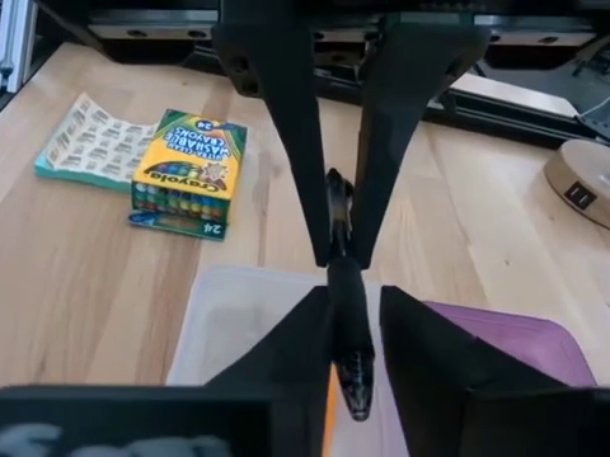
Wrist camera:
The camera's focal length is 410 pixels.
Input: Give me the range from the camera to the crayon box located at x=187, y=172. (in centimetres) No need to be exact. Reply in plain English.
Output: The camera is separated from the crayon box located at x=187, y=172 by 32 cm.
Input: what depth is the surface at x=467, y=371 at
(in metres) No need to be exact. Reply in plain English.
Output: The range from the camera to the surface at x=467, y=371 is 0.06 m.
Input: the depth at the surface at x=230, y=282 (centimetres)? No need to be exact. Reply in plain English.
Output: Along the camera's viewing axis, the surface at x=230, y=282 is 26 cm out.
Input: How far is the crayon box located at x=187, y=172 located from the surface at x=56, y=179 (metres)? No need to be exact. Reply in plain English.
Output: Going straight from the crayon box located at x=187, y=172 to the surface at x=56, y=179 covers 0.10 m.
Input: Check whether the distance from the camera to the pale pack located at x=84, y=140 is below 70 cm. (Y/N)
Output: Y
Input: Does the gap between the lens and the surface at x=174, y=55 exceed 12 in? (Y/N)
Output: N
